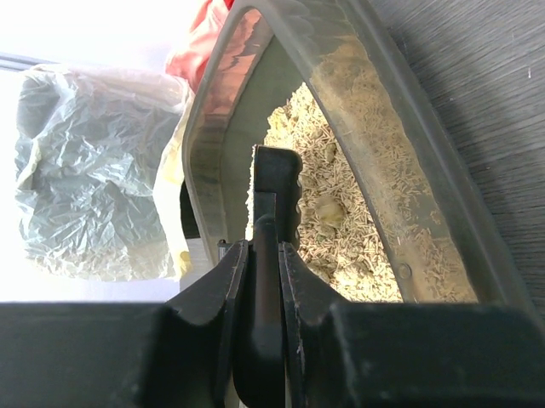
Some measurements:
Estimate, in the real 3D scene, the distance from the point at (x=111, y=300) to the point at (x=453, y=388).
88.8 centimeters
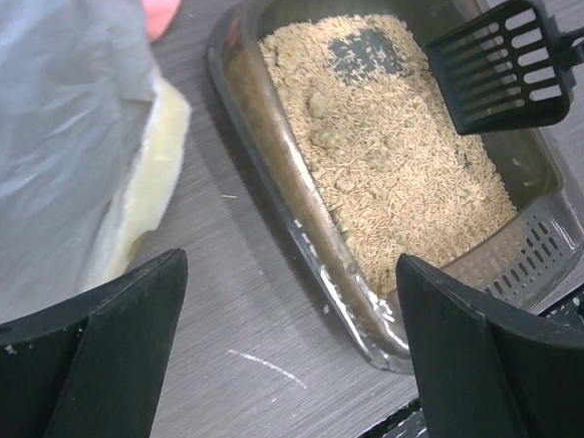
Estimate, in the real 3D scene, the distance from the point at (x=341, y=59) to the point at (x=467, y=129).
14.6 centimeters
